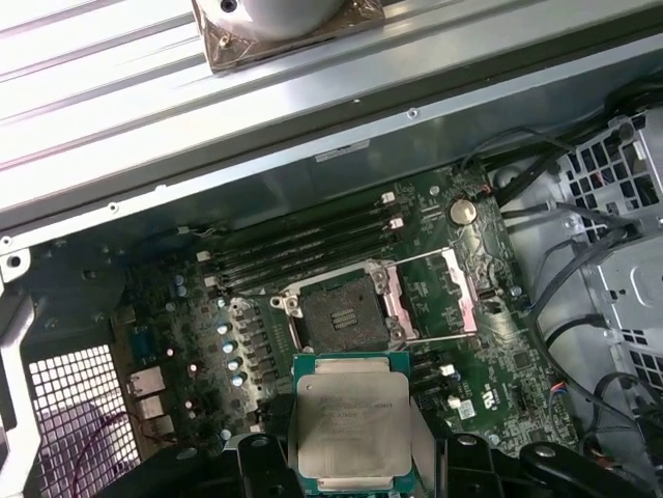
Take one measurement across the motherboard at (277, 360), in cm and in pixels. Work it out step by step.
Actual size ~ 30.3 cm
Endpoints: (133, 396), (529, 300)
Apparent size = sqrt((529 - 133)**2 + (396 - 300)**2) = 407 px
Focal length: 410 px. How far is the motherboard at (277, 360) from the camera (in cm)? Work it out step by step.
Distance = focal length * actual size / apparent size = 410 * 30.3 / 407 = 30.5 cm
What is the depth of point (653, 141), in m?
0.245
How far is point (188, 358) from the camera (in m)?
0.322
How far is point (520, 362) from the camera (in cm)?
31.6
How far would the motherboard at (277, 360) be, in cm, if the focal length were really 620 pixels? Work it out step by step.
Distance = focal length * actual size / apparent size = 620 * 30.3 / 407 = 46.2 cm
